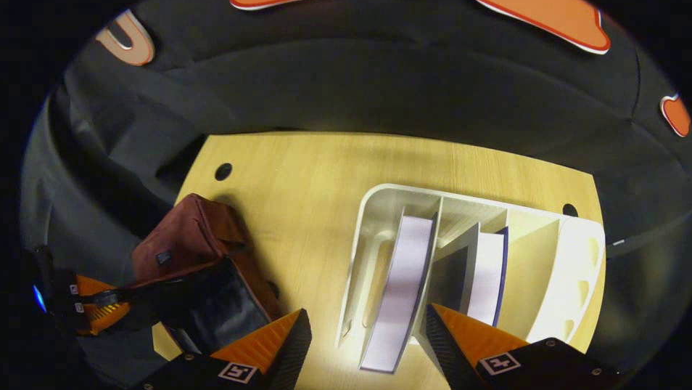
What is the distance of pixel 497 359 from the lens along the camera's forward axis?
0.055 metres

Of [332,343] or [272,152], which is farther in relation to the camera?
[272,152]

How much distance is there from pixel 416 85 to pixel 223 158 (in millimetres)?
489

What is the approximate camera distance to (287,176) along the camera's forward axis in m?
0.483

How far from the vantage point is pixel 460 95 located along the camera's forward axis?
0.265 m

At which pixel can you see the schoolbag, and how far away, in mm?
(194, 232), 349 mm

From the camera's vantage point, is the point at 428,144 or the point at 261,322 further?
the point at 428,144

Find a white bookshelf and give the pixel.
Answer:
(579, 263)

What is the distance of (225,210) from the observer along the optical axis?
41.7cm

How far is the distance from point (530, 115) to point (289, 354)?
1.339ft

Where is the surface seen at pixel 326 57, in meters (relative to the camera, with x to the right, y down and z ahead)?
(-0.026, -0.194, 0.242)

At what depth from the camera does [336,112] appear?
38.6 centimetres

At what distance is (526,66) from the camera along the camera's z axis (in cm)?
16.2

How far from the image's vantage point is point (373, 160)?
474 millimetres

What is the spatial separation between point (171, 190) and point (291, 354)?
0.662 m

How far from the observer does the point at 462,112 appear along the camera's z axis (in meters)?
0.305

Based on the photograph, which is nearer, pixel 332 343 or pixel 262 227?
pixel 332 343

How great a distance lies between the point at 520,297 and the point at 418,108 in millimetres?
358

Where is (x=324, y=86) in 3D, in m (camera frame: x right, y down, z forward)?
(-0.033, -0.180, 0.310)
